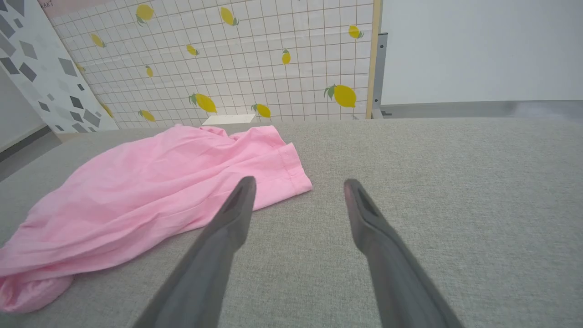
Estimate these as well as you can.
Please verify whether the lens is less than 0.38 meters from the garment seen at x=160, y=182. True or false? True.
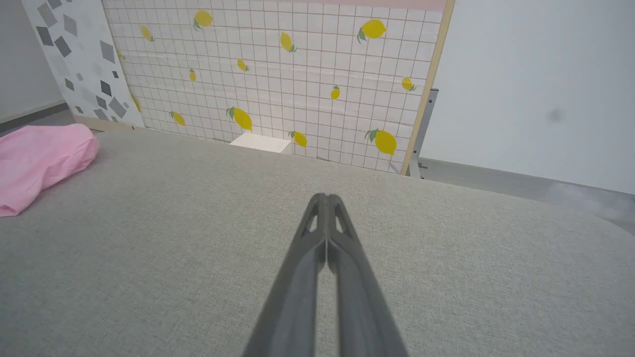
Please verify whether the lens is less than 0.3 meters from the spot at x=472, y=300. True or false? True.
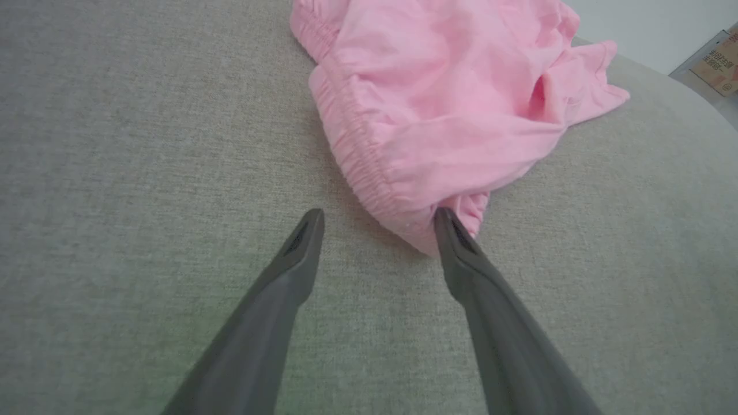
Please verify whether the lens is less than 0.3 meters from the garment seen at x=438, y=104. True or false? True.
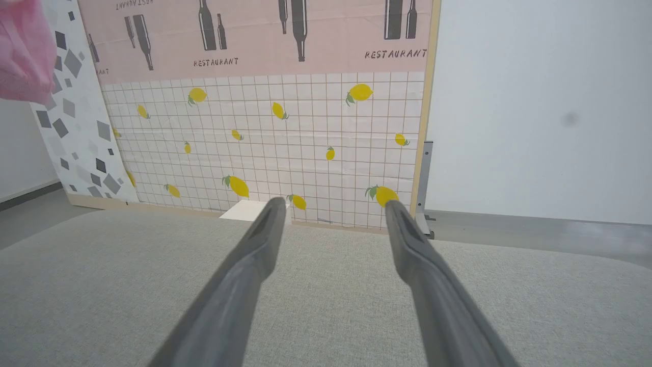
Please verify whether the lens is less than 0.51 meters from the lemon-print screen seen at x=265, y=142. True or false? False.
